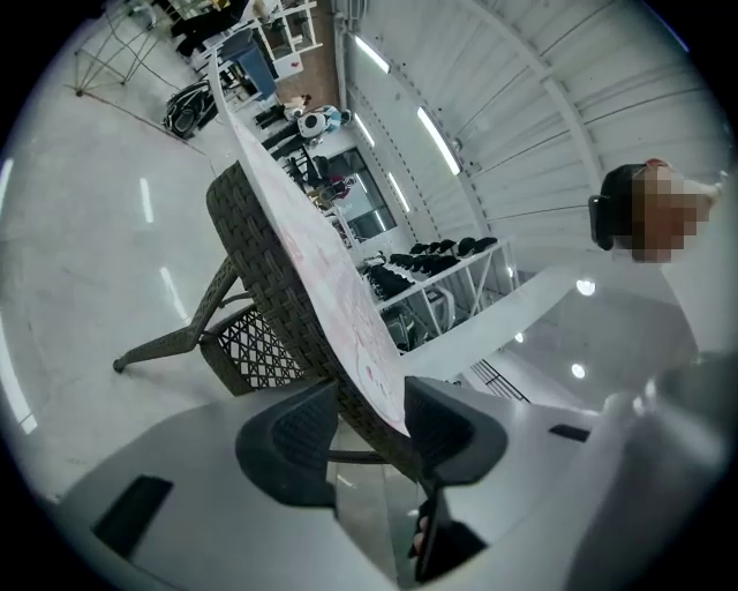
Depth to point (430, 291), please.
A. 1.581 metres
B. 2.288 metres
A.

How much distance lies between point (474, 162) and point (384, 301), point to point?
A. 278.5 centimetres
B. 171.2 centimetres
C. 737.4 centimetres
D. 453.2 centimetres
A.

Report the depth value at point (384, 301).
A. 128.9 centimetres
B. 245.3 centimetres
A.

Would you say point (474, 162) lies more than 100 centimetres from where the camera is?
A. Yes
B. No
A.

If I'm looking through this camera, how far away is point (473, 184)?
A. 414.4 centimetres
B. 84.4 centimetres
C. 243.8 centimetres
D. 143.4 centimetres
C.

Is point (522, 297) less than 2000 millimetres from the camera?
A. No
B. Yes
B.

